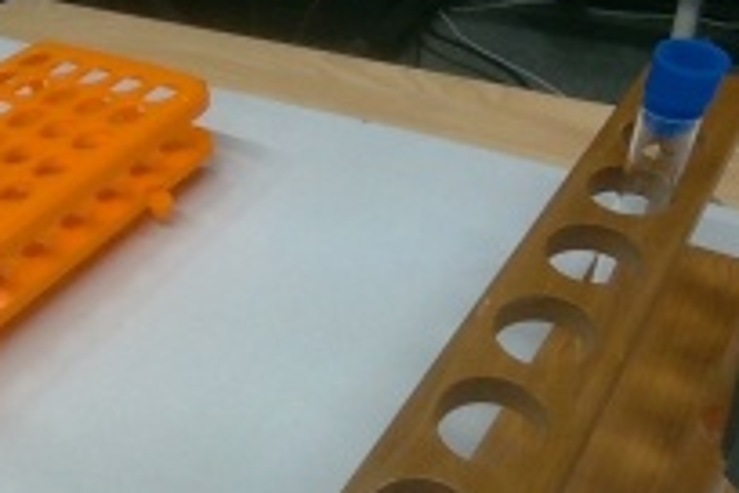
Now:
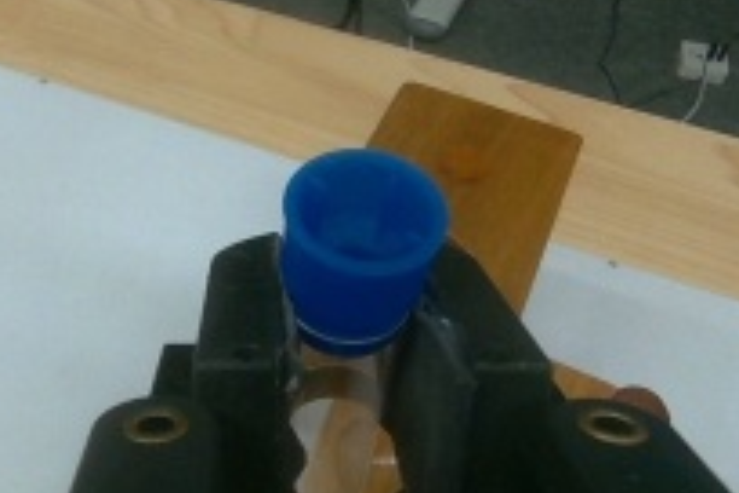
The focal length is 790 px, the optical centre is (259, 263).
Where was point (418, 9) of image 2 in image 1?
hidden
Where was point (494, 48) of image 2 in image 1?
hidden
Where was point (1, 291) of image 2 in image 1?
[355, 233]
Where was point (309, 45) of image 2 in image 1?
[547, 106]
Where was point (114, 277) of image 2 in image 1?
[429, 227]
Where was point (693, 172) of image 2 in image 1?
out of view
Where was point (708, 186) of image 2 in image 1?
out of view
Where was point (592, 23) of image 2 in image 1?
out of view
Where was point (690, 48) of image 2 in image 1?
out of view
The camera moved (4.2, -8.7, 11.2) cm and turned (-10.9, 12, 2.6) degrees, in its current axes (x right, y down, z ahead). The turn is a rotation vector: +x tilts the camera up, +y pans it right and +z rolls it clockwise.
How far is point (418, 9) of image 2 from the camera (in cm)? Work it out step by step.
Same point in image 1: hidden, so can't triangulate
Depth: about 134.0 cm
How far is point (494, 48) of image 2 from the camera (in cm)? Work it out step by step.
Same point in image 1: hidden, so can't triangulate
Depth: about 131.5 cm
